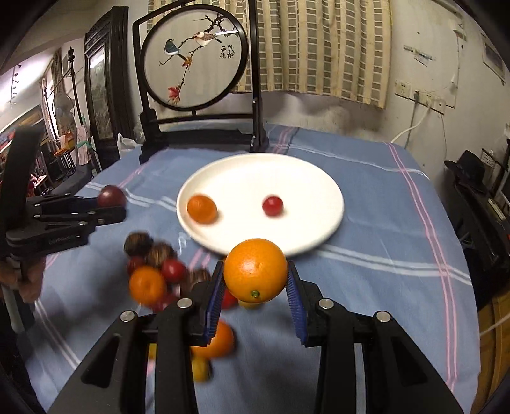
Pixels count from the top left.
1. After a left-right flip of the picture, where would the separate mandarin at column 147, row 285 sit relative to the cherry tomato at column 273, row 204: right or left?
right
2. If a marble started at the separate mandarin at column 147, row 285 and rolled straight toward the right edge of the photo, would it cross the photo's centre line?
yes
3. If you scatter-plot the objects' pixel coordinates on matplotlib's default y-up axes without inverting them, which of the separate mandarin at column 147, row 285 or the cherry tomato at column 273, row 204 is plotted lower?
the cherry tomato
